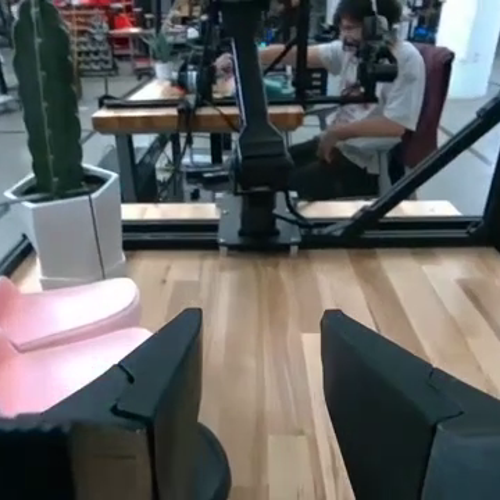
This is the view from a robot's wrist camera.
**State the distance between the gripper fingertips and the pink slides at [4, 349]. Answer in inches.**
I'd put it at 13.5 inches.

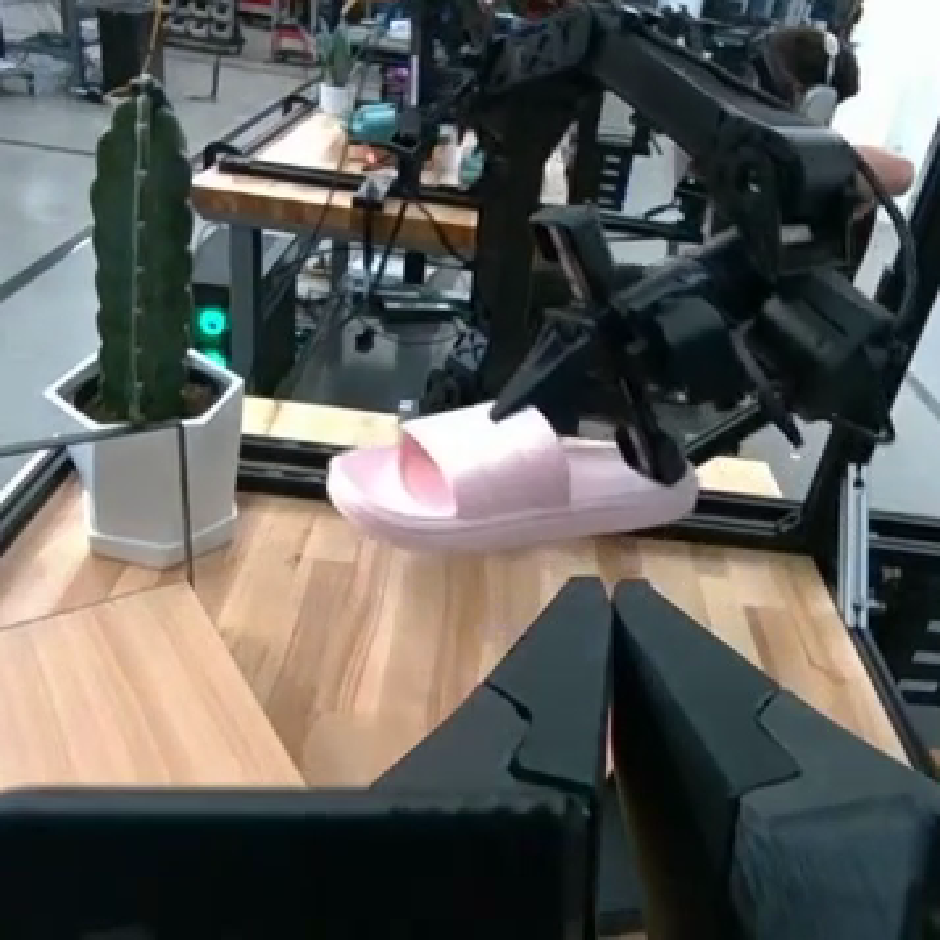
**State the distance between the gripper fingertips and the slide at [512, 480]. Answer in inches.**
I'd put it at 15.9 inches.

